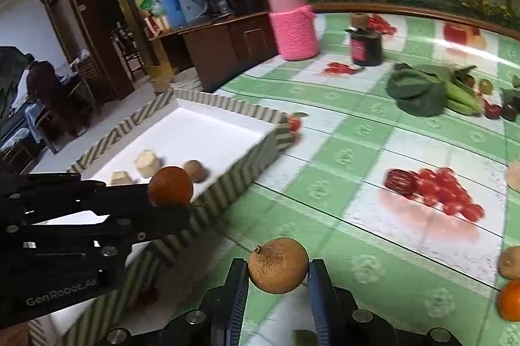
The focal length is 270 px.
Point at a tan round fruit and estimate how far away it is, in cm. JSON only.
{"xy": [277, 264], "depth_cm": 11.4}
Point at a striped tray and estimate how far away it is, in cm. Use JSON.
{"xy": [99, 313], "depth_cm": 15.6}
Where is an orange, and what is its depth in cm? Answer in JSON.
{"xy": [169, 186], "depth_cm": 15.6}
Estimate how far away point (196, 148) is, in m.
0.301
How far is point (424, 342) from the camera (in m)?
0.065
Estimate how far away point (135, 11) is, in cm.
150.2
